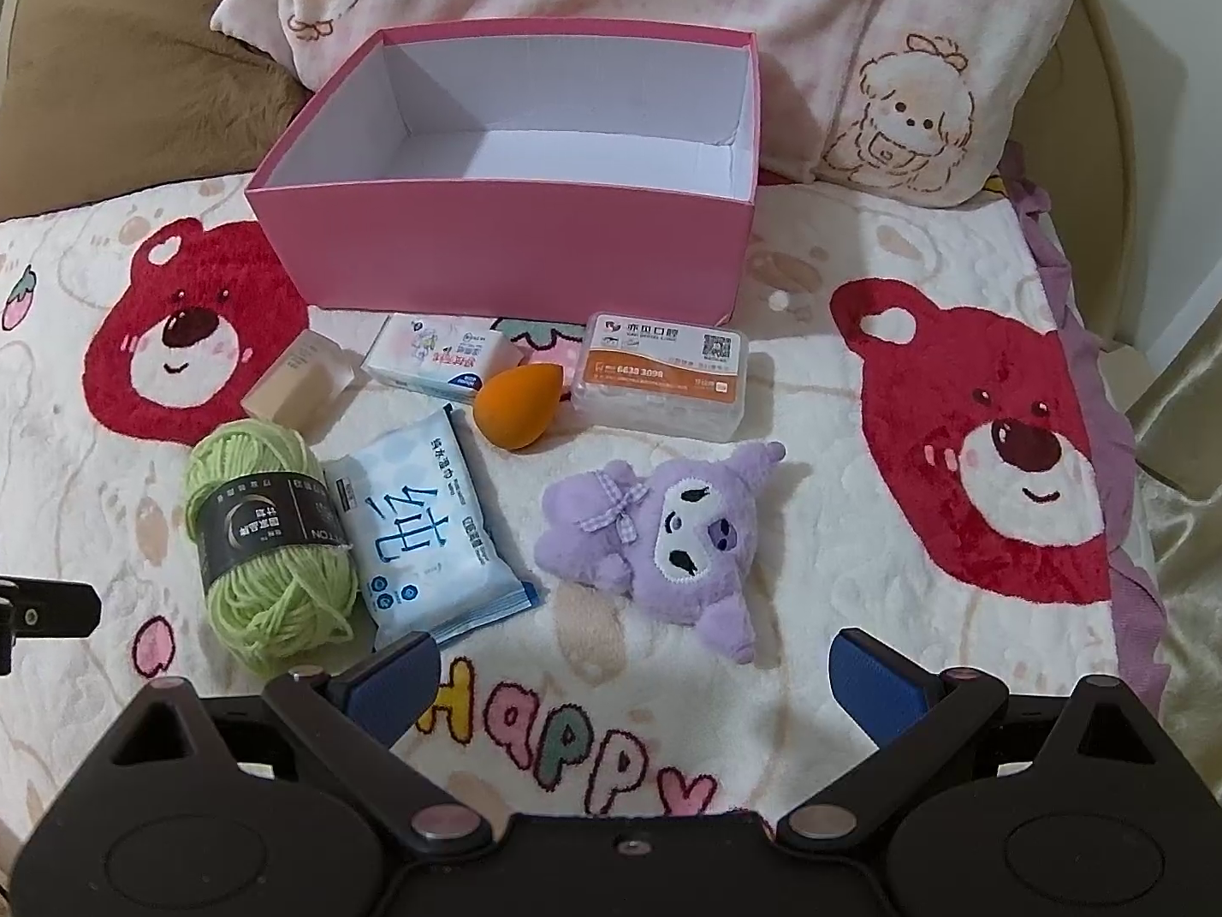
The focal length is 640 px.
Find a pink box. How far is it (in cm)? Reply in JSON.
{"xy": [609, 215], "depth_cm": 28.9}
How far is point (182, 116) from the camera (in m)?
0.402
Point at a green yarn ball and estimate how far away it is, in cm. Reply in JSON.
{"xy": [287, 602], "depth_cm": 23.8}
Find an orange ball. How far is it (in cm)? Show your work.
Pixel: (514, 405)
Endpoints: (472, 406), (558, 406)
Size in pixels = 558 - 472 = 86 px
True size ~ 4.5 cm
Depth = focal length * true size / size in pixels = 640 * 4.5 / 86 = 33.5 cm
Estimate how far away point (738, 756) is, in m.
0.266
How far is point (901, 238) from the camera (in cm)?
41.4
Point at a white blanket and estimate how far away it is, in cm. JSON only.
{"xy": [681, 729], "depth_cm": 27.1}
